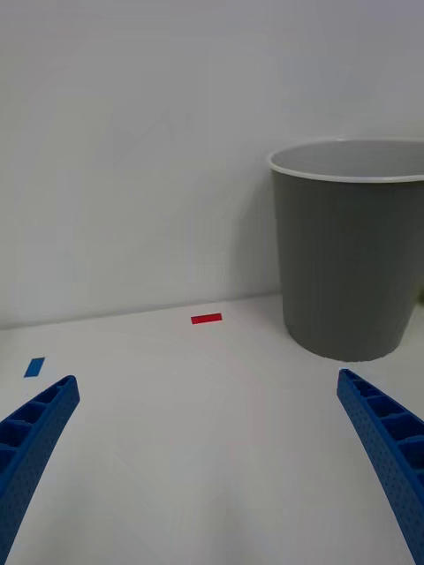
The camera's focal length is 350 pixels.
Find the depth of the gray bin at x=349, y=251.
~341 mm
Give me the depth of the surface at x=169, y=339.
~498 mm
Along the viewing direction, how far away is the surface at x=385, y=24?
~412 mm
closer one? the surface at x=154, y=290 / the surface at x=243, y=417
the surface at x=243, y=417
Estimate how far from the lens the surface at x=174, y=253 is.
~514 mm
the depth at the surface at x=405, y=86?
~443 mm
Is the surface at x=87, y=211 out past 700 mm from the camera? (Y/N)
N
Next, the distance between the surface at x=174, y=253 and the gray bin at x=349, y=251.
~257 mm
